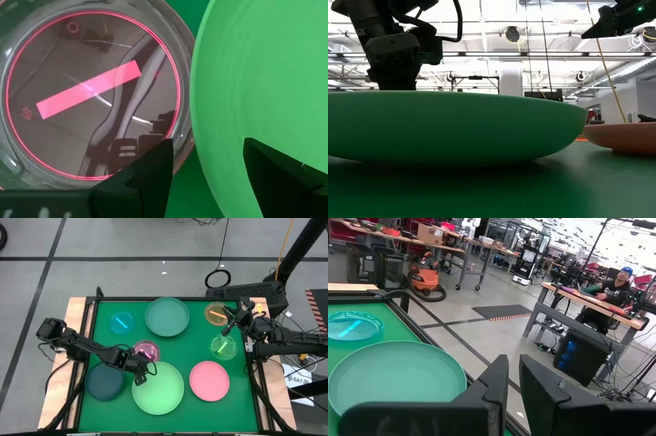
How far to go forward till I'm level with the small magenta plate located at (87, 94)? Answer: 37 millimeters.
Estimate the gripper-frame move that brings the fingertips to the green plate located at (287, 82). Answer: Right by 59 millimeters / up by 28 millimeters / forward by 44 millimeters.
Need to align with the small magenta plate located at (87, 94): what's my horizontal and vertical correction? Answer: Left by 79 millimeters / up by 21 millimeters.
